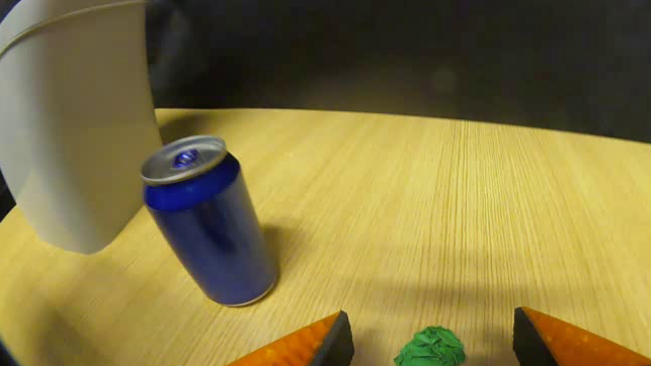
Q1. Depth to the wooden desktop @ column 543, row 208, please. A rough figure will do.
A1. 25 centimeters

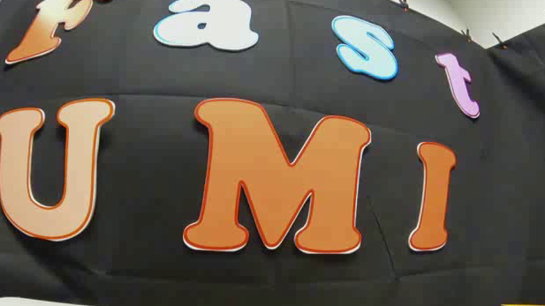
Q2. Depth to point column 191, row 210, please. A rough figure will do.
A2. 47 centimeters

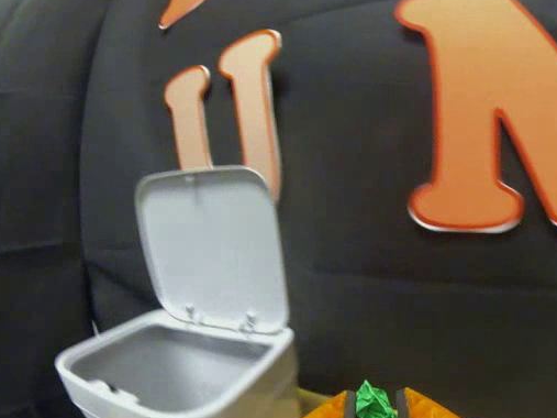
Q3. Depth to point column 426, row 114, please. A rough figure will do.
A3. 36 centimeters

